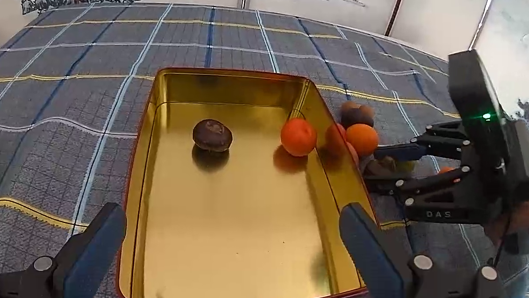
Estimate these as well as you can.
[request] A gripper sweeps horizontally across the image from the left edge to the right edge. Which does it pass first, the orange @ (297, 135) or the dark brown fruit @ (211, 135)? Answer in JSON.
[reply] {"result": "the dark brown fruit"}
[request] Of the dark brown fruit @ (211, 135) or the orange @ (297, 135), which one would someone be wrong to call the one on the left in this photo? Answer in JSON.
[reply] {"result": "the orange"}
